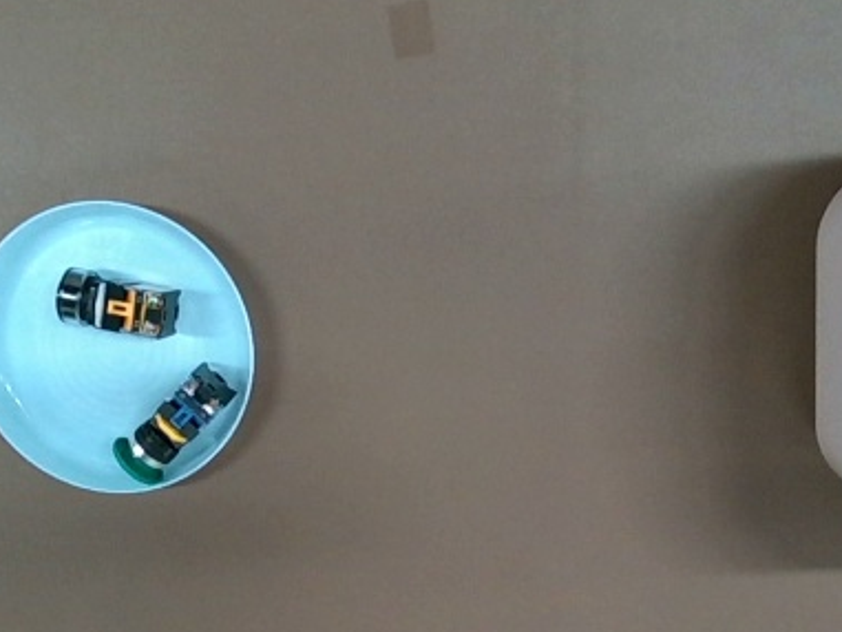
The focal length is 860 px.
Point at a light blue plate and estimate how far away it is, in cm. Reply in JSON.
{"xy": [60, 387], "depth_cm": 56.0}
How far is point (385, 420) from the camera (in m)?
0.549
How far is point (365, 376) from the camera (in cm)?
54.4
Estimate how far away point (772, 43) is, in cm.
48.3
